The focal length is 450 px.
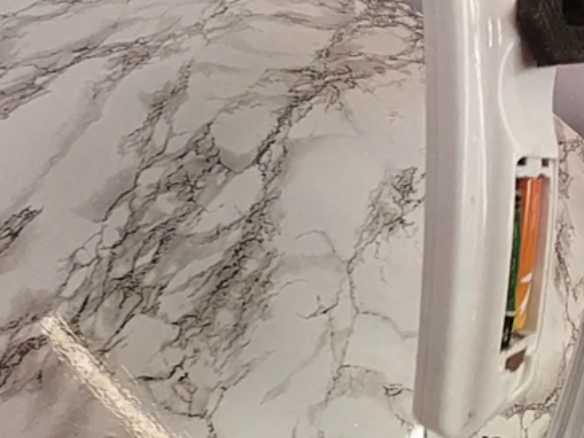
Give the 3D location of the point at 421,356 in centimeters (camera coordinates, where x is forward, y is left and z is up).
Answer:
(10.9, -3.3, -3.5)

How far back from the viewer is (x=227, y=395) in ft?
0.804

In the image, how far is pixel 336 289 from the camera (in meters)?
0.304

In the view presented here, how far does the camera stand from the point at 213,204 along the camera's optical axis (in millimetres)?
315

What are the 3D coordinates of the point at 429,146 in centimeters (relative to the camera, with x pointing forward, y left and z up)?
(10.4, -3.3, 1.7)

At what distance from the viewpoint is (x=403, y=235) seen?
0.346 m

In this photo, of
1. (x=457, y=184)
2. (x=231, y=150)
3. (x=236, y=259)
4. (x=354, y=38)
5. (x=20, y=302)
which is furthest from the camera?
(x=354, y=38)

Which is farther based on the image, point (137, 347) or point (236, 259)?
point (236, 259)

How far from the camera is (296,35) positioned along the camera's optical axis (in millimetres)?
463

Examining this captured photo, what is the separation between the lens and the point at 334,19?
0.505 metres

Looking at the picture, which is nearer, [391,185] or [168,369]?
[168,369]

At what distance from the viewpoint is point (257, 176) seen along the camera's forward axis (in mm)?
340

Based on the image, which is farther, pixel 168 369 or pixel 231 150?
pixel 231 150

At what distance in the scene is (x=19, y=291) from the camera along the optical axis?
243 mm

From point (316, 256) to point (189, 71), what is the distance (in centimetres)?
20.6

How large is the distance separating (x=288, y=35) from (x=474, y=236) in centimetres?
41.5

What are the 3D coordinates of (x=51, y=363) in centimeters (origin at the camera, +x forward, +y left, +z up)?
(22.6, 13.9, -8.1)

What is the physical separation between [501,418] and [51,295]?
31.3 centimetres

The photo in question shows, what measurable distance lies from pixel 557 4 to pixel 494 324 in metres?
0.083

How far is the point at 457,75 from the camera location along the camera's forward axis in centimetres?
9.4

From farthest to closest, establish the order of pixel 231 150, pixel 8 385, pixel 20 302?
1. pixel 231 150
2. pixel 20 302
3. pixel 8 385

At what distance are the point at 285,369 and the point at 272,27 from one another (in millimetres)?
356

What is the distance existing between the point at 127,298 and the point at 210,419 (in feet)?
0.290
